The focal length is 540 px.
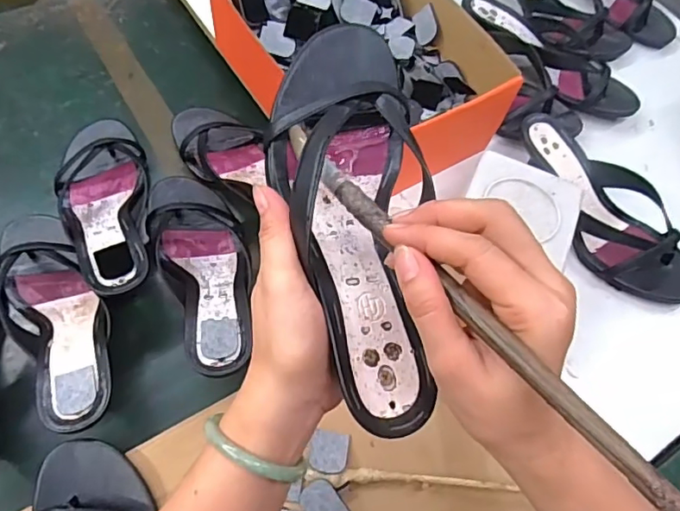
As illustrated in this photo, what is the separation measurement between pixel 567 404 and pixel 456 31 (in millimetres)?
486

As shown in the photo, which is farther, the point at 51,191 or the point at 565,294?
the point at 51,191

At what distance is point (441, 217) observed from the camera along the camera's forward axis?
257 millimetres

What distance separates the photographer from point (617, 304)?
54.8cm

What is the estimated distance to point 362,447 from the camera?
0.466 m

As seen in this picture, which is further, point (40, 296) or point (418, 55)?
point (418, 55)

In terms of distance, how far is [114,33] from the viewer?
710mm

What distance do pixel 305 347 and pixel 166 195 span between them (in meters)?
0.373

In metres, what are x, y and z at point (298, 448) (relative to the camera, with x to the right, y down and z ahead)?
(-0.022, 0.102, 0.289)

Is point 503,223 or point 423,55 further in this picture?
point 423,55

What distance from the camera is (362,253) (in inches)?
12.22

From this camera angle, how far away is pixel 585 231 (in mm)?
567

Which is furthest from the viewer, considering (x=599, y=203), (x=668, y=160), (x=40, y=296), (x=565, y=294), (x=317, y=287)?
(x=668, y=160)

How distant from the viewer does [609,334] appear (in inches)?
21.38

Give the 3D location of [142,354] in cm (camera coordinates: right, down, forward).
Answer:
(-18.9, 9.5, 52.1)

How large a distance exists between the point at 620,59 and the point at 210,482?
73.2 cm

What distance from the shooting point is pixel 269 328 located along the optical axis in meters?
0.272

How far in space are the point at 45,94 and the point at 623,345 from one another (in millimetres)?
702

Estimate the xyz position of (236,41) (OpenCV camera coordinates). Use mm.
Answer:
(-118, -246, 624)

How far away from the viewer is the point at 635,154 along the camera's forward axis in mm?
649

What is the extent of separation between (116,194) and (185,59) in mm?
240

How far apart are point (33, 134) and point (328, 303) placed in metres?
0.509

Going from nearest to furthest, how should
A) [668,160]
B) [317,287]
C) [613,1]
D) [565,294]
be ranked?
[565,294], [317,287], [668,160], [613,1]
